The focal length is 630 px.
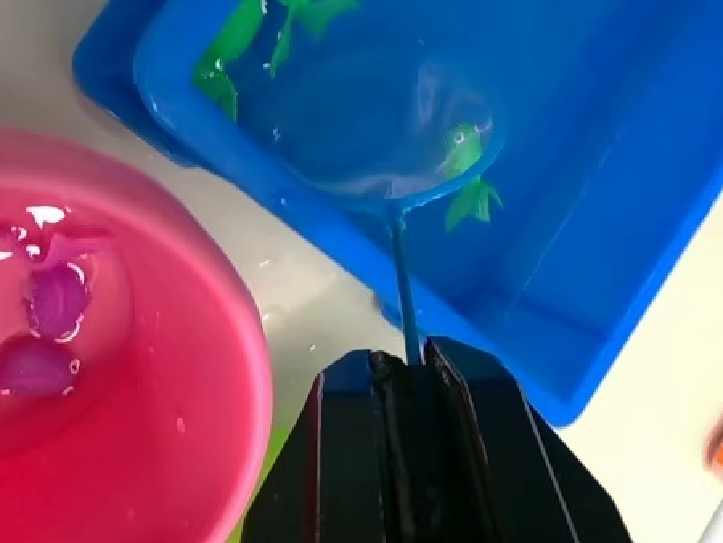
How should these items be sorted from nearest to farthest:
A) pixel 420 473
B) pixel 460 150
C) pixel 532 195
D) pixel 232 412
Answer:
pixel 420 473, pixel 232 412, pixel 460 150, pixel 532 195

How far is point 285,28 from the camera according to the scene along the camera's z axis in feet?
0.610

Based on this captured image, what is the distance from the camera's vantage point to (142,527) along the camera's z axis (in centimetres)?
14.7

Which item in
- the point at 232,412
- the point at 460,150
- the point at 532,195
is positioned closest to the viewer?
the point at 232,412

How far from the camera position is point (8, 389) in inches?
6.68

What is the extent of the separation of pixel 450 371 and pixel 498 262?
0.633ft

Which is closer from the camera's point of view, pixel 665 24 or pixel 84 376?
pixel 84 376

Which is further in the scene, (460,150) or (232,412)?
(460,150)

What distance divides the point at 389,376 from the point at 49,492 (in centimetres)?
12.7

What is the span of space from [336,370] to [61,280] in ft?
0.400

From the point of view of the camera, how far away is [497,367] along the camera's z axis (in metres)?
0.075

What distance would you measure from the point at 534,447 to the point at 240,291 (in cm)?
8.0

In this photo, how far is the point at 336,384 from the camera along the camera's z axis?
7.3 cm

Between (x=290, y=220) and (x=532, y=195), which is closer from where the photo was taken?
(x=290, y=220)

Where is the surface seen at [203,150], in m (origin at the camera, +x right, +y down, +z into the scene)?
(-0.031, -0.024, 0.125)

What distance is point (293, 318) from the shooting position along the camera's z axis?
0.229 m

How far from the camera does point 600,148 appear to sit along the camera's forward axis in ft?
0.889

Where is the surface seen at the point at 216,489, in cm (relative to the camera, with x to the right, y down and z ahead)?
(-3.2, 4.9, 13.8)

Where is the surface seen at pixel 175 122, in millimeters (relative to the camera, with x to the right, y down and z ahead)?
(-35, -28, 121)

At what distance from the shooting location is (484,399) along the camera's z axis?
68 mm

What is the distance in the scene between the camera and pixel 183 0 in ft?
0.389

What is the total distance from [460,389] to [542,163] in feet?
0.702

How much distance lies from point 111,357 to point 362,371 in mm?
127
